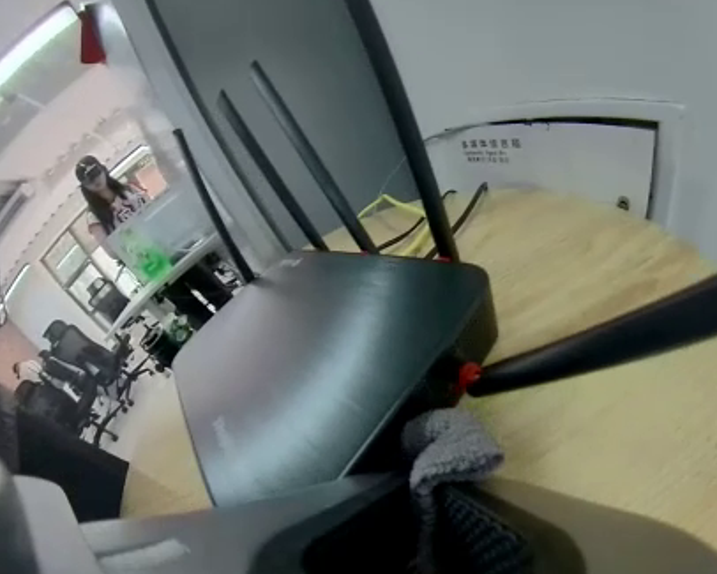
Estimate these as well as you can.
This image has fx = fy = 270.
Measure the small grey cloth at <452, 451> to point <233, 126>, straight line. [millimeters] Digits only.
313
Depth reading at the small grey cloth at <452, 451> (millimeters)? Digits only.
79
Need depth of point <488, 315> from the camera. [millimeters] Digits only.
121
Could you estimate how far point <543, 481> is from the camera (millimeters)? Digits only.
71
Find the distance between point <550, 186> and the camera. [millimeters] Digits only.
258
How far apart are point <546, 138> and point <588, 341> in real space, point to point (millimeters)? Digits only.
293
